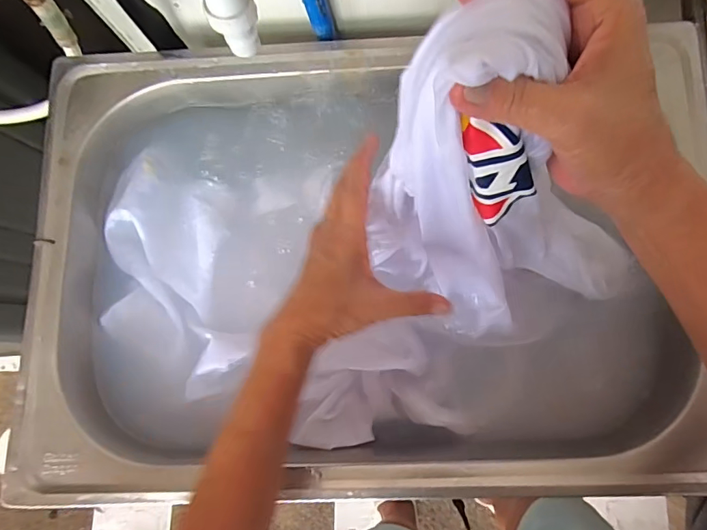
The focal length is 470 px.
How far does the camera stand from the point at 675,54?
1.287 ft

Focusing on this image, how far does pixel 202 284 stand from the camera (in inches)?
18.48

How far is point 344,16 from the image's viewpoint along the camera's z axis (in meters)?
0.45

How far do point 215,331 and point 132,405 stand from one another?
98 millimetres

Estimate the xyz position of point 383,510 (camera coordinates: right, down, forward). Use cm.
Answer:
(7.2, 56.2, 106.9)

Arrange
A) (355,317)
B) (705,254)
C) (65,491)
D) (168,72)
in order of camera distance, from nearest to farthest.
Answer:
(705,254) < (355,317) < (65,491) < (168,72)

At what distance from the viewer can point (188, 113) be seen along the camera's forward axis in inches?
19.24

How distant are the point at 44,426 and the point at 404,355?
1.014 ft

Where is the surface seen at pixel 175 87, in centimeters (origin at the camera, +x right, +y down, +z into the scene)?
(-17.1, -17.3, 47.8)

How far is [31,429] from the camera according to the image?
414 mm

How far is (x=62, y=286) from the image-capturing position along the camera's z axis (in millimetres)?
451

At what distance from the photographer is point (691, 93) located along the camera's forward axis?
389 millimetres

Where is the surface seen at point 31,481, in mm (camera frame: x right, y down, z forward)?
(-257, 175, 406)

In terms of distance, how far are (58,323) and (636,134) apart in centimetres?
46.7

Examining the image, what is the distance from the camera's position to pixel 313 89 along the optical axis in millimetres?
469

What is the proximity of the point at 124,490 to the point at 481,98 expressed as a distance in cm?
41.8

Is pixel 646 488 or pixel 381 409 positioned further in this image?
pixel 381 409

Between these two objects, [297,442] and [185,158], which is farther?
[185,158]

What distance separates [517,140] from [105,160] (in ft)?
1.38

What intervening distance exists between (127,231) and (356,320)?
27.3 cm

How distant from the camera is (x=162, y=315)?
47.7 cm

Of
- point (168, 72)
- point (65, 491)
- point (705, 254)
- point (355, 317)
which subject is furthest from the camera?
point (168, 72)

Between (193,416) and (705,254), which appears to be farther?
(193,416)
